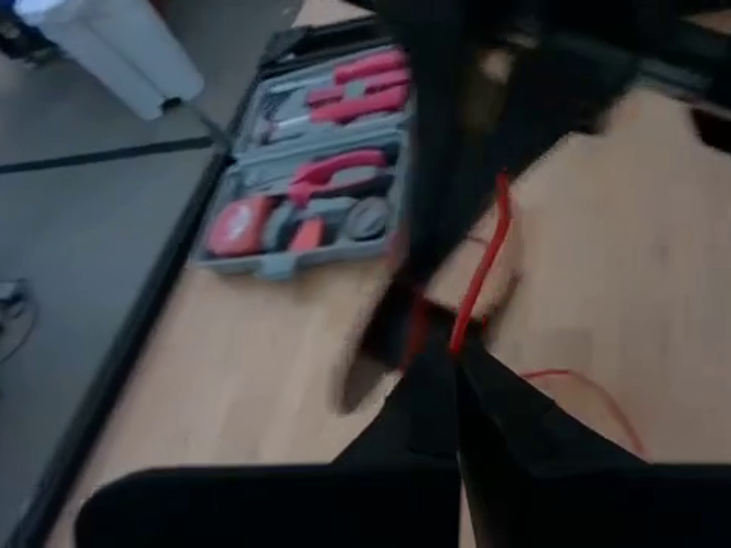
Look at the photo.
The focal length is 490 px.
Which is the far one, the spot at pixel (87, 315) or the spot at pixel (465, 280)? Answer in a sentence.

Checking the spot at pixel (87, 315) against the spot at pixel (465, 280), the farther from the camera turns out to be the spot at pixel (87, 315).

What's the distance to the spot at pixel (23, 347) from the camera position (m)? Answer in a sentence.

The estimated depth of the spot at pixel (23, 347) from the camera is 2.00 m.

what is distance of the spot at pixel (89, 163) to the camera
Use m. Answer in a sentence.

The spot at pixel (89, 163) has a depth from the camera of 2.60 m.

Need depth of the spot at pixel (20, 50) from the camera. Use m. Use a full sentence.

The distance between the camera and the spot at pixel (20, 50) comes out to 3.55 m.

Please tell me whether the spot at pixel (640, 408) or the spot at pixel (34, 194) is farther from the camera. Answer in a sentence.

Between the spot at pixel (640, 408) and the spot at pixel (34, 194), the more distant from the lens is the spot at pixel (34, 194).

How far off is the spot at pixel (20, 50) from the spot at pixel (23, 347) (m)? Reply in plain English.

Straight-line distance, the spot at pixel (23, 347) to the spot at pixel (20, 50): 2.57 m.

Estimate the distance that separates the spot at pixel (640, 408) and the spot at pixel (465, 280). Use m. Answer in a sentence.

The distance of the spot at pixel (640, 408) from the spot at pixel (465, 280) is about 0.14 m.

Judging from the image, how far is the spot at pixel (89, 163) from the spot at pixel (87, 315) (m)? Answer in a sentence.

A string stretched from the spot at pixel (89, 163) to the spot at pixel (87, 315) would measure 1.04 m.

